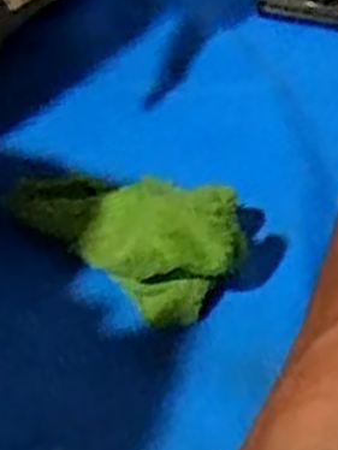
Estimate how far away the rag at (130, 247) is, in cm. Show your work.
Edges: (11, 213), (241, 213)
Actual size ≈ 9.8 cm
Size in the image = 241 - 11 = 230 px
Focal length ≈ 920 px
Depth = focal length × actual size / size in the image = 920 × 9.8 / 230 = 39.2 cm
